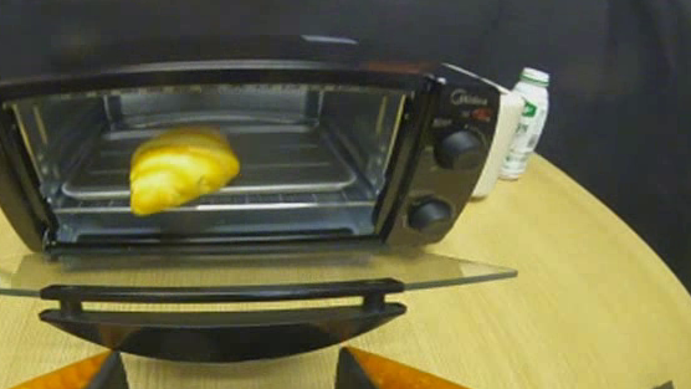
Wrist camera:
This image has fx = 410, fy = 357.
In the depth comparison of the croissant at (183, 169) and point (226, 199), the closer one is the croissant at (183, 169).
Point (382, 34) lies at roughly thirty-four inches from the camera.
In camera coordinates, point (215, 77) has a depth of nine inches.
